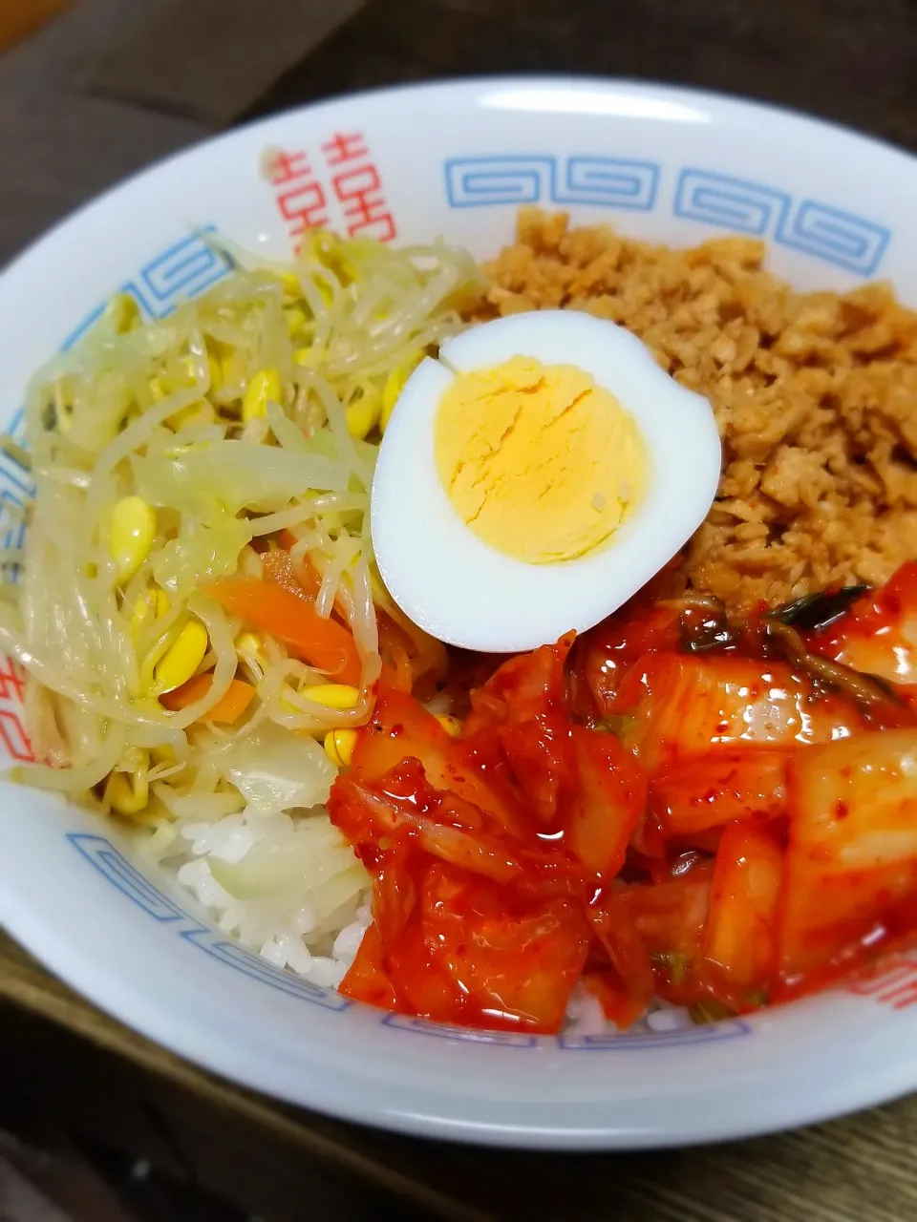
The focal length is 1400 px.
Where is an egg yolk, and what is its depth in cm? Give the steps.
Pixel: (537, 459)
Opposite edges: (444, 393), (625, 518)
Span in pixels = √((625 − 444)² + (518 − 393)²) = 220 px
Actual span ≈ 2.9 cm
Distance = focal length × actual span ÷ span in pixels = 1400 × 2.9 ÷ 220 = 18.5 cm
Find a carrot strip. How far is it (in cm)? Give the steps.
Pixel: (290, 623)
Opposite edges: (210, 581), (361, 668)
Span in pixels = √((361 − 210)² + (668 − 581)²) = 174 px
Actual span ≈ 2.2 cm
Distance = focal length × actual span ÷ span in pixels = 1400 × 2.2 ÷ 174 = 17.7 cm
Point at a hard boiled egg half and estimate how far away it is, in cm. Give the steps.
Pixel: (536, 479)
Opposite edges: (396, 599), (663, 371)
Span in pixels = √((663 − 396)² + (599 − 371)²) = 351 px
Actual span ≈ 4.6 cm
Distance = focal length × actual span ÷ span in pixels = 1400 × 4.6 ÷ 351 = 18.3 cm
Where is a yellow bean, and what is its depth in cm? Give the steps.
Pixel: (132, 535)
Opposite edges: (125, 580), (136, 496)
Span in pixels = √((136 − 125)² + (580 − 496)²) = 85 px
Actual span ≈ 1.1 cm
Distance = focal length × actual span ÷ span in pixels = 1400 × 1.1 ÷ 85 = 18.1 cm
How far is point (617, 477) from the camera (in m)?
0.185
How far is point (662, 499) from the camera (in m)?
0.184
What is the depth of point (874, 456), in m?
0.193
